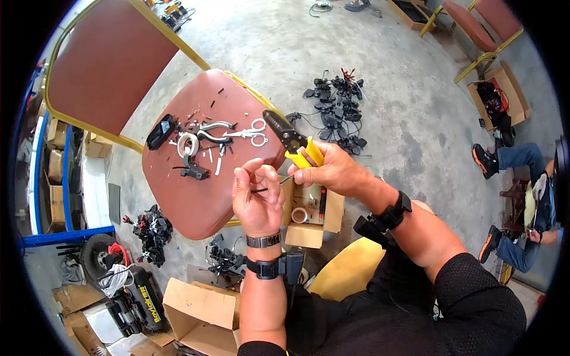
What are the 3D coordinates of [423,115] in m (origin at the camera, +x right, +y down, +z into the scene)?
(0.711, -0.350, 0.733)

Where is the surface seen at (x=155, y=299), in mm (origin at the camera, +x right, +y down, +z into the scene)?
(-966, 855, 831)

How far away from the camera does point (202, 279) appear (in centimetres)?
87.4

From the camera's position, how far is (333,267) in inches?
21.18

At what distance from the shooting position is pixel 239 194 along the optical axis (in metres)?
0.264

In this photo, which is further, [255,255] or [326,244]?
[326,244]

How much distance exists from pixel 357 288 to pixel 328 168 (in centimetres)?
41.3

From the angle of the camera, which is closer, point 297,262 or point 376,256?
point 297,262

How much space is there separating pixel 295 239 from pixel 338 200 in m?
0.217

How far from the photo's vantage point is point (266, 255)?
288 millimetres

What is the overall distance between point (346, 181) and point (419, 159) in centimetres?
74.2

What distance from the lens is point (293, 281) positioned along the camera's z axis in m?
0.303

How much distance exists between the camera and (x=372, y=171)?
2.510 feet

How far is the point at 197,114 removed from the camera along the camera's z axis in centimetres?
40.3

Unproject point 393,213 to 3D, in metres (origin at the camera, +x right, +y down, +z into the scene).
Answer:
(0.167, 0.053, 0.258)

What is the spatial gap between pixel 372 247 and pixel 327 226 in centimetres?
21.5

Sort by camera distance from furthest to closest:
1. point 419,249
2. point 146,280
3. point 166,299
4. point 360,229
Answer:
point 146,280 → point 166,299 → point 360,229 → point 419,249

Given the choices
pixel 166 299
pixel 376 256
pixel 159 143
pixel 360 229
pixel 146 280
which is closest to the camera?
pixel 360 229

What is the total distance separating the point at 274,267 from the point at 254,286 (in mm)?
56

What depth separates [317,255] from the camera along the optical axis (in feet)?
2.570

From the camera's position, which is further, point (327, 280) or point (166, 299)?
point (166, 299)

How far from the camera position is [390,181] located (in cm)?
75.6

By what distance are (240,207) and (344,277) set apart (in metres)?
0.412
